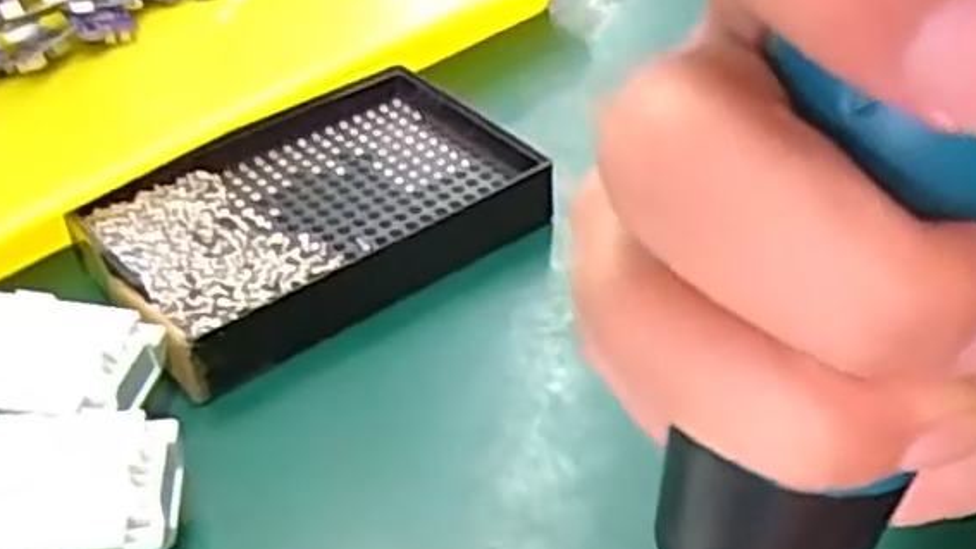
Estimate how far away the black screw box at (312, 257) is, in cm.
35.6
